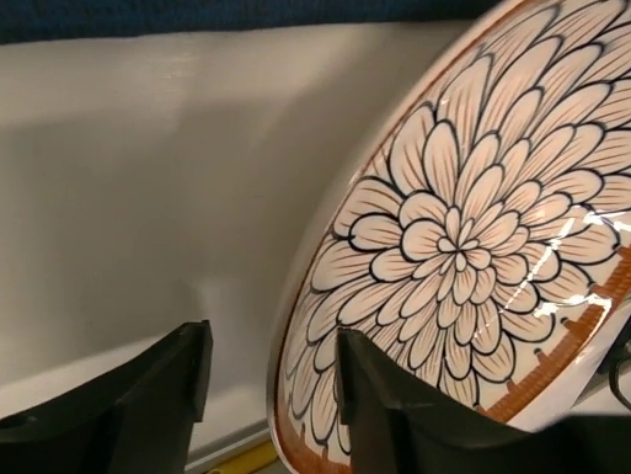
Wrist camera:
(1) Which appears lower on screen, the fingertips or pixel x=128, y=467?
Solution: pixel x=128, y=467
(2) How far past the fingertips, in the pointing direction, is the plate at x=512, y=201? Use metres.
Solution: 0.069 m
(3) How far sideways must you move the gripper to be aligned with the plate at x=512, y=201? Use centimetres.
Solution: 9.7 cm to the right
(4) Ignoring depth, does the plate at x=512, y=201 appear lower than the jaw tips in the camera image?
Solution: no
